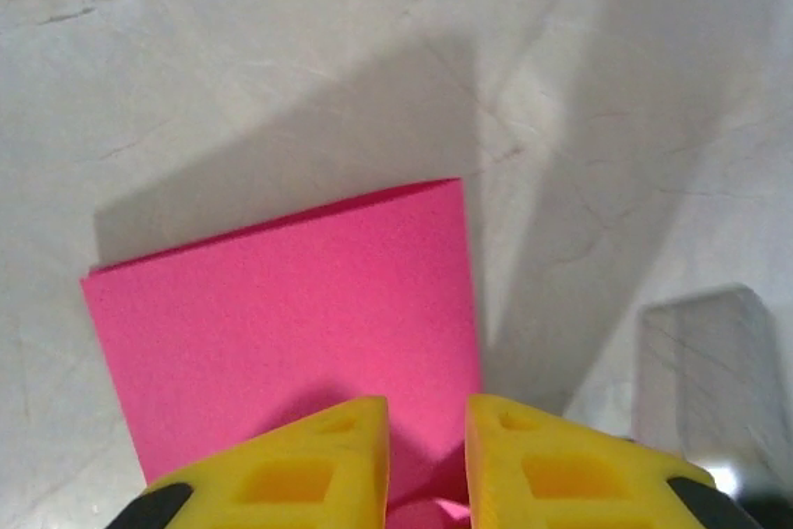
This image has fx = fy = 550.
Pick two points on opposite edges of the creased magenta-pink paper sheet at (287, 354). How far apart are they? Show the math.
Physical size ≈ 10.1 cm
Edges: (110, 372), (474, 337)
Size in pixels = sqrt((474 - 110)^2 + (372 - 337)^2) = 366 px
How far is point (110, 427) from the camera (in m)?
0.119
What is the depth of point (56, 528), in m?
0.114
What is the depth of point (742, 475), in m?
0.085
